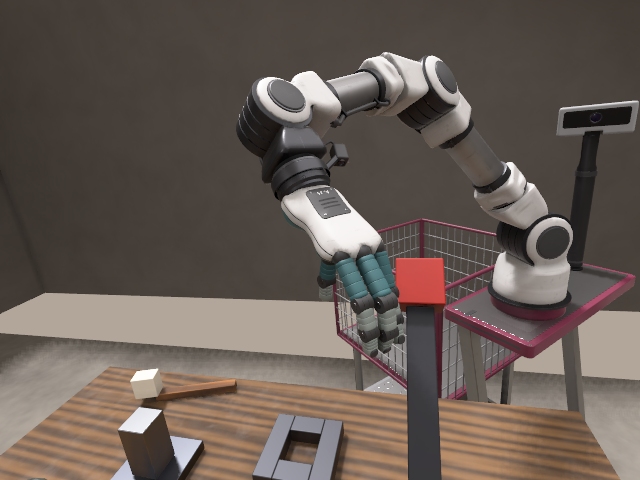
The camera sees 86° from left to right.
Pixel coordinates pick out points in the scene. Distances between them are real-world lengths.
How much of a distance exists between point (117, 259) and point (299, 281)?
1.757 m

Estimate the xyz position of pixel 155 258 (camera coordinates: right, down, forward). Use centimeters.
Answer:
(-147.1, 16.5, 304.7)

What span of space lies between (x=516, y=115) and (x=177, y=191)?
2.485 metres

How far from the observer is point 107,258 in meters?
3.179

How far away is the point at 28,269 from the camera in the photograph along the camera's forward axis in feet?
11.053

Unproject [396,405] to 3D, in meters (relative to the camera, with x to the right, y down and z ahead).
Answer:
(0.158, 0.342, 0.703)

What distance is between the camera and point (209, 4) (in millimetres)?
2275

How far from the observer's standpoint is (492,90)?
205.1cm

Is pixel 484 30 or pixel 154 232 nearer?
pixel 484 30

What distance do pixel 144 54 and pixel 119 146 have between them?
0.747 m

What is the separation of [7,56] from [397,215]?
336.6cm

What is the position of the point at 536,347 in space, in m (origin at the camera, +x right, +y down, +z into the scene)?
(0.443, 0.220, 0.697)

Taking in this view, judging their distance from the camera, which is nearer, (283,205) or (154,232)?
(283,205)

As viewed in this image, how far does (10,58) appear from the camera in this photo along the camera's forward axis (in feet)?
9.049

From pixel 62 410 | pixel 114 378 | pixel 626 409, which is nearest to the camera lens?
pixel 62 410

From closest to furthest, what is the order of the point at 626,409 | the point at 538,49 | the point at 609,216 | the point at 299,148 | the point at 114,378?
the point at 299,148, the point at 114,378, the point at 626,409, the point at 538,49, the point at 609,216

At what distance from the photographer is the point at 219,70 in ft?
7.860

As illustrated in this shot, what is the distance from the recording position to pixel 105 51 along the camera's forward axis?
255.0cm

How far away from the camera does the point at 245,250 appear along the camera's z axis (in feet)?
9.194

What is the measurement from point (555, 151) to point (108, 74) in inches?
125.12

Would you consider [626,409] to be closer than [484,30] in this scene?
Yes

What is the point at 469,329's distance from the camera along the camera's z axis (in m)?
0.812

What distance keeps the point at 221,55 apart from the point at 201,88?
27.4 centimetres
